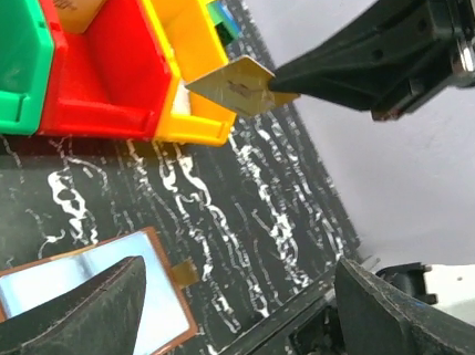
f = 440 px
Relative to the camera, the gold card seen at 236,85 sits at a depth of 316 millimeters.
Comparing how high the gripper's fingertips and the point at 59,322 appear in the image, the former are higher.
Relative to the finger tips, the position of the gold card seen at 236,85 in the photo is higher.
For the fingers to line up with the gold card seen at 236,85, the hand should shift 4 millimeters to the left.
